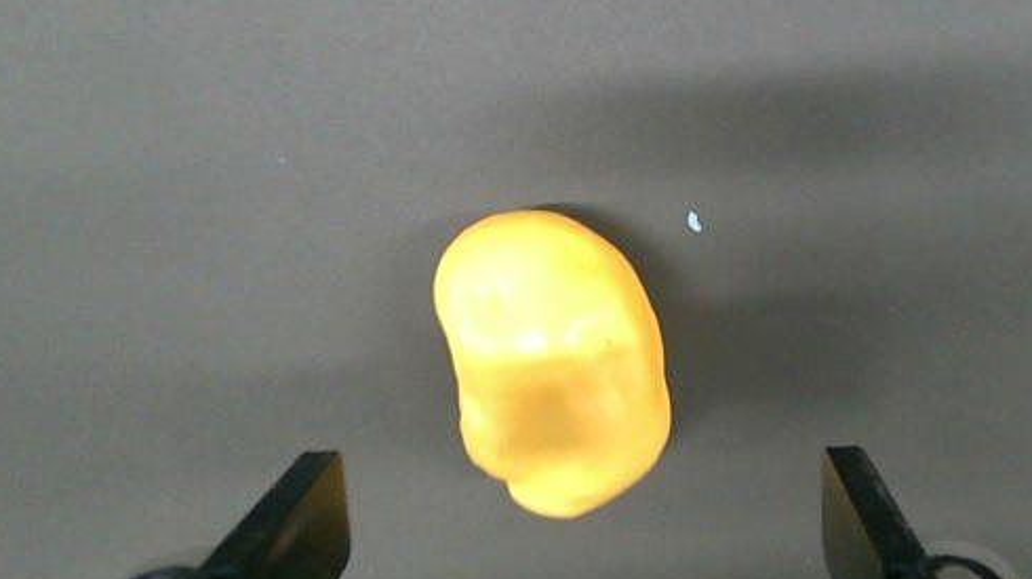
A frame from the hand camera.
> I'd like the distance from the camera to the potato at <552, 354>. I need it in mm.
About 220 mm
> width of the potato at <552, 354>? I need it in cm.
About 5.8 cm
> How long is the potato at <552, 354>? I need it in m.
About 0.088 m
